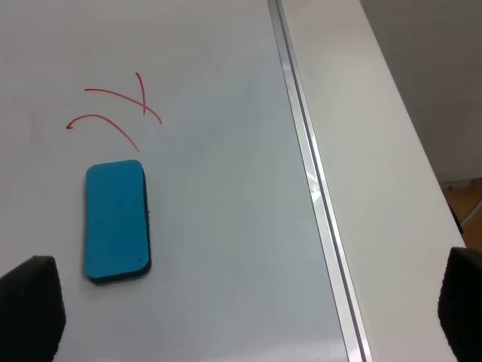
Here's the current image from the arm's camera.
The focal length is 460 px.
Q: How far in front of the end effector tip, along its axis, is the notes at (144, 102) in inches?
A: 16.5 inches from the fingertips.
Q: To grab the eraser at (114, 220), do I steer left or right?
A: Confirmed: left.
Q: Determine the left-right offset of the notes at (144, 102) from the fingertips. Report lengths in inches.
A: Probably 4.0 inches to the left.
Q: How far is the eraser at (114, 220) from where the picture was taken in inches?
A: The camera is 15.7 inches from the eraser at (114, 220).
